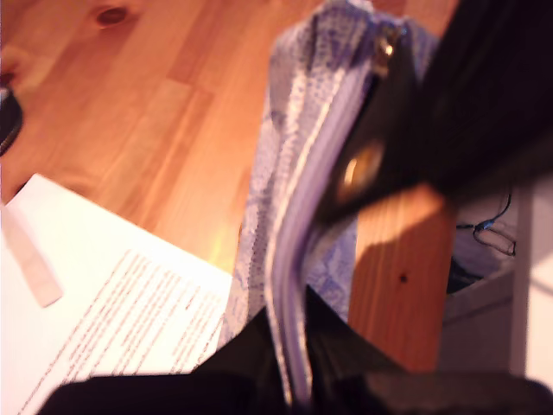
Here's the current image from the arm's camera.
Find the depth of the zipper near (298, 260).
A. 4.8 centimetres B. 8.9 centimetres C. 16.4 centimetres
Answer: B
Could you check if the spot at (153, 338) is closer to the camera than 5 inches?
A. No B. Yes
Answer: A
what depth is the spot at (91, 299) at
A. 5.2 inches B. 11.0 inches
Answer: B
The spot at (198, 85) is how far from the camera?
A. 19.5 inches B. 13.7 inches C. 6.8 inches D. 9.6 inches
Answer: B
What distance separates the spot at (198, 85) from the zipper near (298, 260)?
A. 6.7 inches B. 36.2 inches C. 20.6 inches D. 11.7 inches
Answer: D
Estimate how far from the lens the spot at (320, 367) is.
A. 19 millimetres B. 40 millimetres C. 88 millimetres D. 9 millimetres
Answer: C
